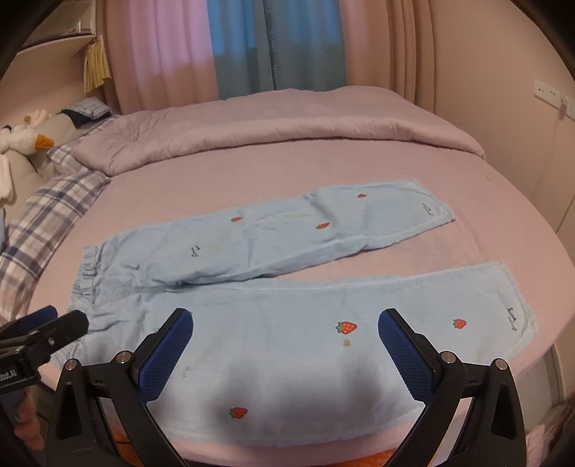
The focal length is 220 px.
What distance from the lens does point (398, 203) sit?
13.00 inches

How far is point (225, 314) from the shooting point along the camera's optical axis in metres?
0.217

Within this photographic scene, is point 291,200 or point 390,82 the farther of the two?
point 390,82

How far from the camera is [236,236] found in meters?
0.291

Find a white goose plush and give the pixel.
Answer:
(28, 143)

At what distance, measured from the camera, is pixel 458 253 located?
24.5 centimetres

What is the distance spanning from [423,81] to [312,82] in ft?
2.971

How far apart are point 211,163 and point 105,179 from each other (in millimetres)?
390

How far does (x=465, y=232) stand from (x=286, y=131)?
487 mm

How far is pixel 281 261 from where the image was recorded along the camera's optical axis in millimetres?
253

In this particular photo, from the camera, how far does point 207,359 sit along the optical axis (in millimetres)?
181

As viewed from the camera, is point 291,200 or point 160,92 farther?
point 160,92

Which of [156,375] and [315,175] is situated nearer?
[156,375]

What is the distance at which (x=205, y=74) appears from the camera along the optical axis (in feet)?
2.860

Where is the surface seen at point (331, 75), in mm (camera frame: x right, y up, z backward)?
(270, 1064, -1050)

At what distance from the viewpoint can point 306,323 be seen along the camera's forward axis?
206mm

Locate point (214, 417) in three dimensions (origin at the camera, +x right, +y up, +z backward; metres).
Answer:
(-0.063, -0.146, -0.141)

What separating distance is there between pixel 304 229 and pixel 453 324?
0.726ft
